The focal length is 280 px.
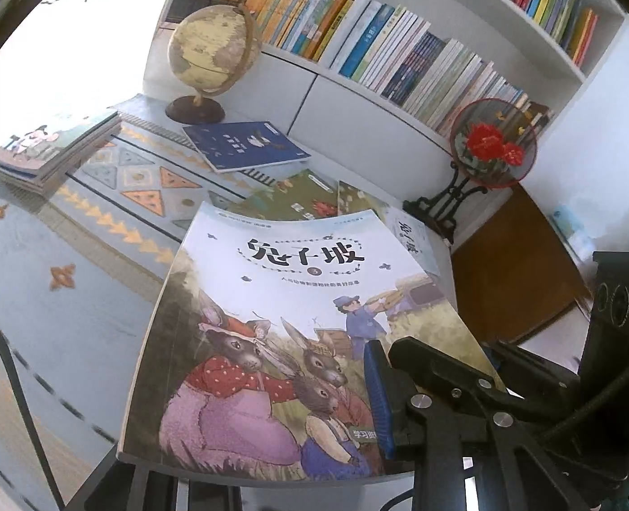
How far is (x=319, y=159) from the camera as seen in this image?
59.5 cm

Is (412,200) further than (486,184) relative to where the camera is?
Yes

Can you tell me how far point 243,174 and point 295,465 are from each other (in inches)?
17.22

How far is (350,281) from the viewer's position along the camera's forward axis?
0.173 m

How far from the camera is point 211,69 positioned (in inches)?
15.24

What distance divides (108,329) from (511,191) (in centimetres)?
76.5

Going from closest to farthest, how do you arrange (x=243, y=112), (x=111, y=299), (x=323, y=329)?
(x=323, y=329) < (x=111, y=299) < (x=243, y=112)

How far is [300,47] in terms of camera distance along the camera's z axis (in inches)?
20.00

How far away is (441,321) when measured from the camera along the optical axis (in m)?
0.152

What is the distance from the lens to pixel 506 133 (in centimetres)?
43.2

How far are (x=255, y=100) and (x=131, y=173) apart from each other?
0.365 metres

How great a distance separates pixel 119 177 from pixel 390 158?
53.8cm

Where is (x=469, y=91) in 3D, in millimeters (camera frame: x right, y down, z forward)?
(338, -375, 468)

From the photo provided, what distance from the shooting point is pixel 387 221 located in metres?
0.523

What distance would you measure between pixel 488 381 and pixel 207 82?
571 millimetres

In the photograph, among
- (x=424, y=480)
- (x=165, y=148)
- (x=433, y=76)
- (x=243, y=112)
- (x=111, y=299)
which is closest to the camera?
(x=424, y=480)

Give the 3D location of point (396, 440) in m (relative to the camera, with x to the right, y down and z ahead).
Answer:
(0.023, 0.052, 0.063)

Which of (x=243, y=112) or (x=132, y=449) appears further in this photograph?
(x=243, y=112)

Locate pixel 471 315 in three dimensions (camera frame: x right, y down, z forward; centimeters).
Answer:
(30.6, 11.3, 46.7)

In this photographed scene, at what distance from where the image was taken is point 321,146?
615 mm

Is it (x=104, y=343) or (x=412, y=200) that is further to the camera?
(x=412, y=200)

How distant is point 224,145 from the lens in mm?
468

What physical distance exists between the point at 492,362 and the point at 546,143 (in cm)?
60.1
